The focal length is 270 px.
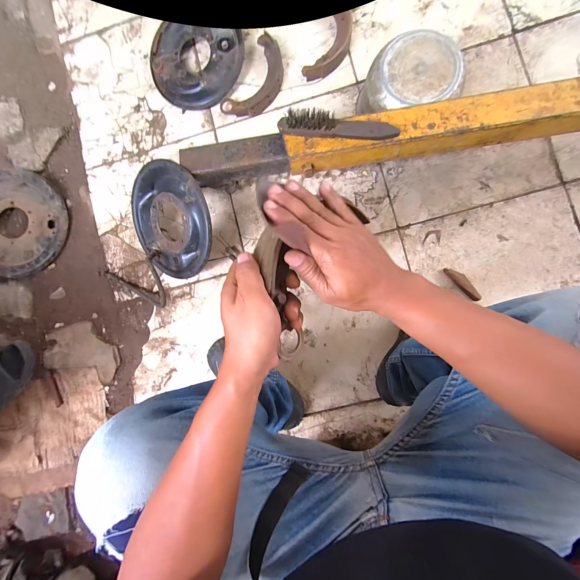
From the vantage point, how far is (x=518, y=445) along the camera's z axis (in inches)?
10.63

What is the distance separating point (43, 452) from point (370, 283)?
983 mm

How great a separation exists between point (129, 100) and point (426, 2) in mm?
830

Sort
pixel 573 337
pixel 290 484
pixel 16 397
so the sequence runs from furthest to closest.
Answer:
1. pixel 16 397
2. pixel 290 484
3. pixel 573 337

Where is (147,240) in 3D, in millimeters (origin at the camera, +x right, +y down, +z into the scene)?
(-377, -133, 708)

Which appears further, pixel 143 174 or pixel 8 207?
pixel 8 207

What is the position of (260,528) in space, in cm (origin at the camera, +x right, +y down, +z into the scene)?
(-3.1, 25.4, 28.5)

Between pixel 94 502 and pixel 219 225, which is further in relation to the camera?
pixel 219 225

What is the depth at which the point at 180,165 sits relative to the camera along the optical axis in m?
0.561

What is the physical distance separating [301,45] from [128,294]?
0.828 metres

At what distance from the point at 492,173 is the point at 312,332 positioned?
1.925ft

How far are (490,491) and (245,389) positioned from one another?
0.924 ft

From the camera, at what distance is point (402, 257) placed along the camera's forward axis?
26.69 inches

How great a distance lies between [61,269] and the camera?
77.7 cm

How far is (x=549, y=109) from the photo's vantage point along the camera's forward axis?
492 mm

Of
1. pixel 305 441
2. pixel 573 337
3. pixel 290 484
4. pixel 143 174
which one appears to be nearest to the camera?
pixel 573 337

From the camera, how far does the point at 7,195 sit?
75.9 cm

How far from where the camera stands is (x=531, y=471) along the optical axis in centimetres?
26.6

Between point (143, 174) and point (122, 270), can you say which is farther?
point (122, 270)

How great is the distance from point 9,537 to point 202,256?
0.909 metres

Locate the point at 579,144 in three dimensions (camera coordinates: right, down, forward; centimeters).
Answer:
(68.9, -34.5, 63.4)

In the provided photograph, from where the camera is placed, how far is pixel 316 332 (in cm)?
68.8

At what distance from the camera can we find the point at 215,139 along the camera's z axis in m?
0.737
